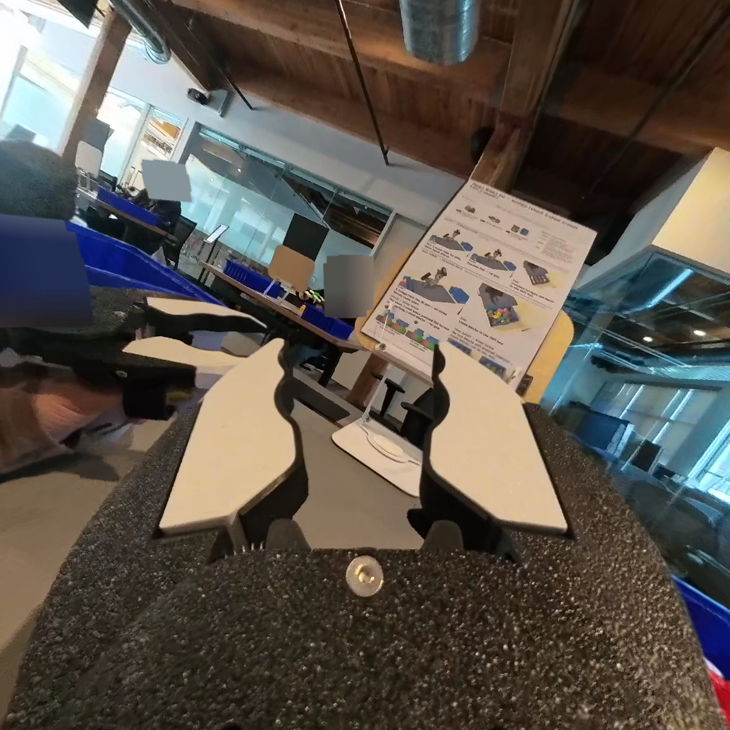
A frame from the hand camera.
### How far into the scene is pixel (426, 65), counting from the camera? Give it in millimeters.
2663

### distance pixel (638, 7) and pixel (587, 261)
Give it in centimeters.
199.1

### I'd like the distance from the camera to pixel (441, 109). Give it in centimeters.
345.0

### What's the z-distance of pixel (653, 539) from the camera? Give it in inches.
100.1

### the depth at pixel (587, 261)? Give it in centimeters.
338.6

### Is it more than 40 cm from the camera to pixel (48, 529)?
No

